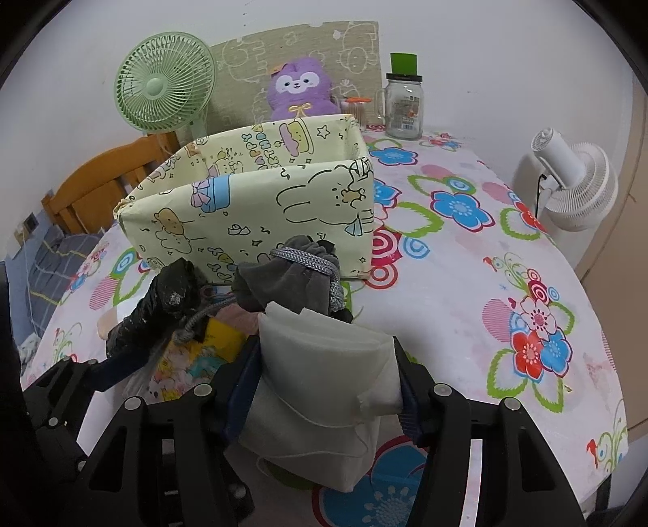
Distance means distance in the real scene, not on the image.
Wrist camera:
The distance separating the spot at [392, 273] and the spot at [188, 349] is roughly 6.3 inches.
The spot at [177, 414] has a depth from the camera of 2.3 inches.
The spot at [375, 137] is at a depth of 17.4 inches.
